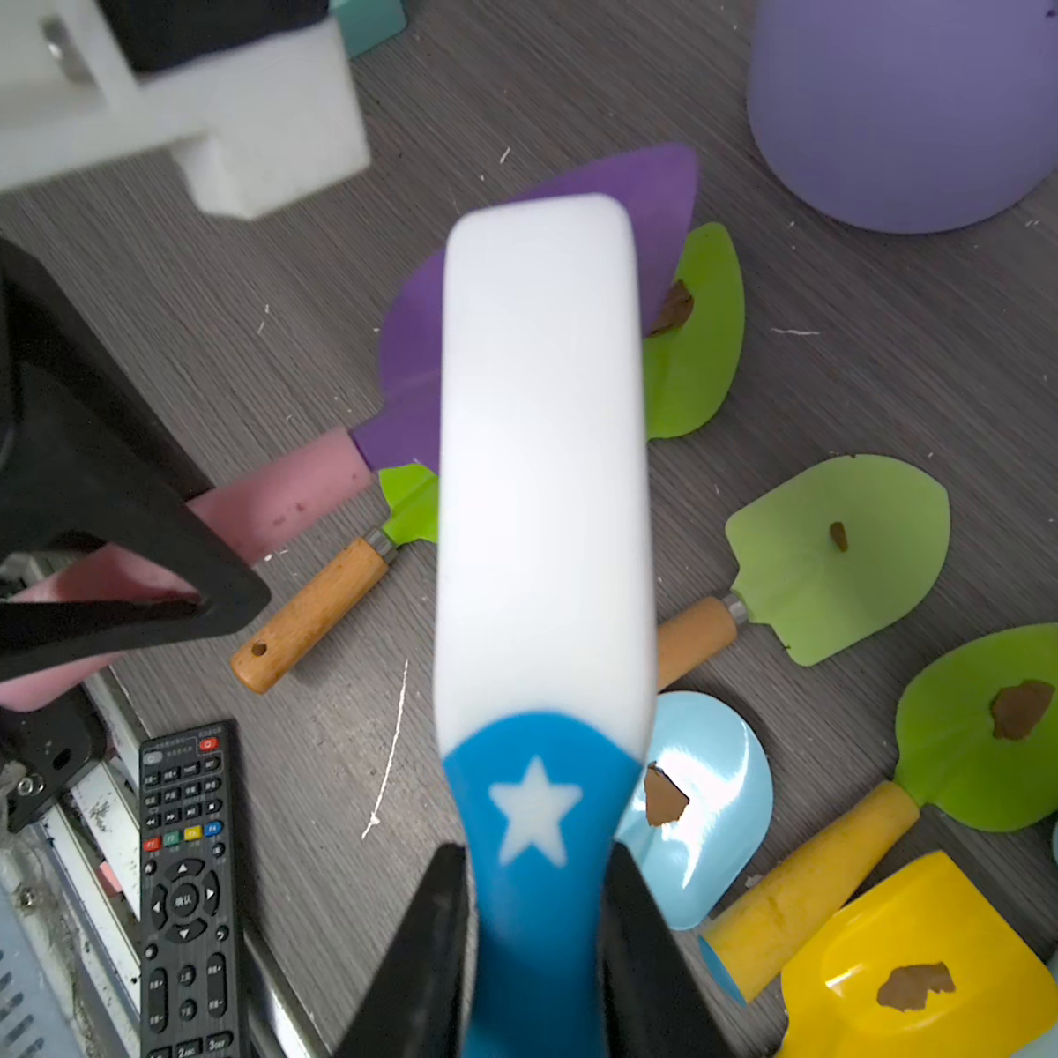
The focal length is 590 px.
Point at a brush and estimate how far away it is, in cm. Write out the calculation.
Location: (540, 439)
Edges: (435, 625), (654, 625)
Size in the image = 654 - 435 = 219 px
Physical size: about 2.9 cm
Distance from the camera = focal length * physical size / size in the image = 590 * 2.9 / 219 = 7.8 cm
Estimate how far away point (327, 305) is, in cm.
33.5
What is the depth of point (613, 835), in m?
0.071
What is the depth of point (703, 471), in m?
0.287
